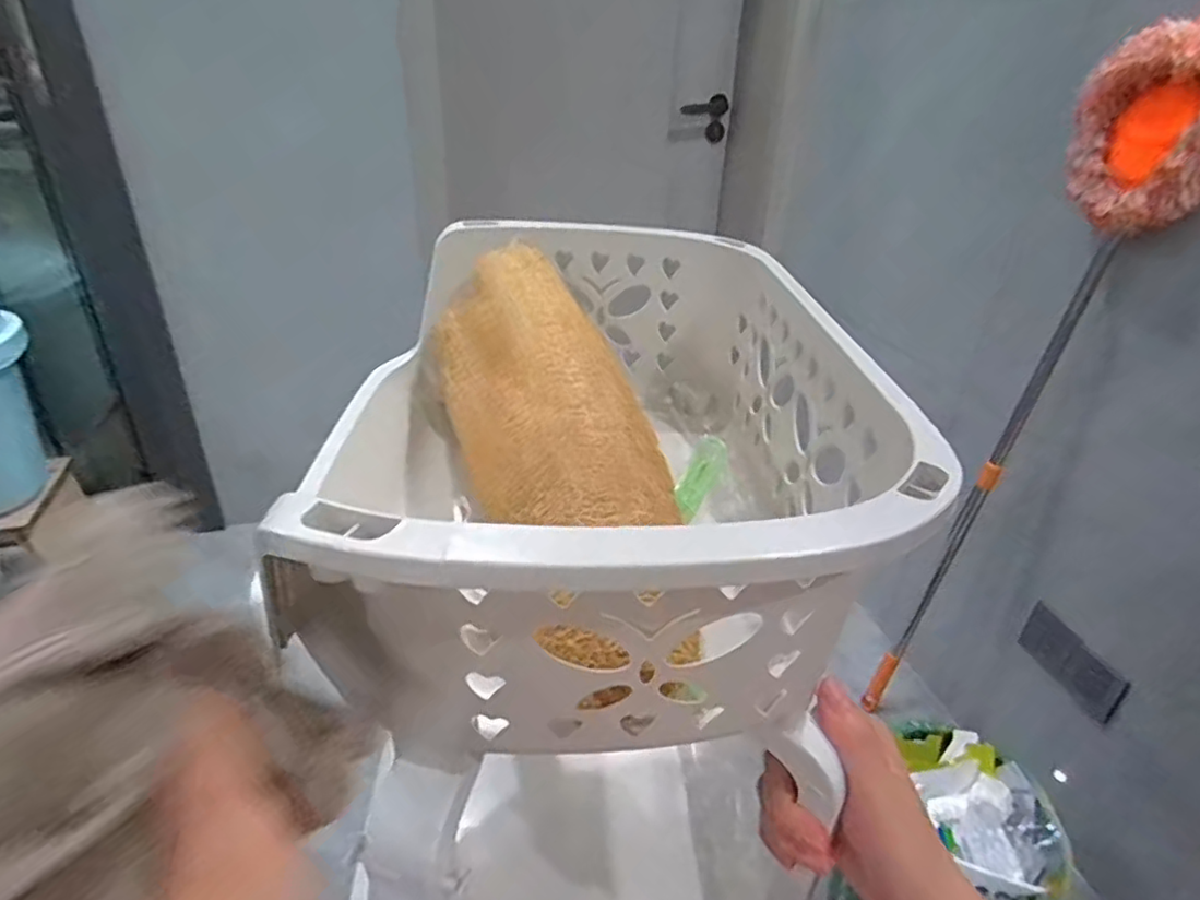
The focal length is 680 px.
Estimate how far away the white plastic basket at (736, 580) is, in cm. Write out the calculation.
Opposite edges: (273, 504), (955, 504)
Actual span: about 37.1 cm
Apparent span = 955 - 273 = 682 px
Depth = focal length * actual span / apparent span = 680 * 37.1 / 682 = 37.0 cm
